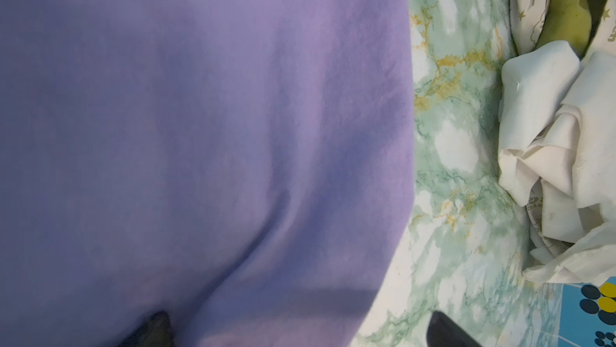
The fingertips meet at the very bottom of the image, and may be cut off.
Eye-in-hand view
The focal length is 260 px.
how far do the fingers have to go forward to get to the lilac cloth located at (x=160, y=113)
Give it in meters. 0.033 meters
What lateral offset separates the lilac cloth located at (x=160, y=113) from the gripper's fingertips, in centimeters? Left: 4.8 centimeters
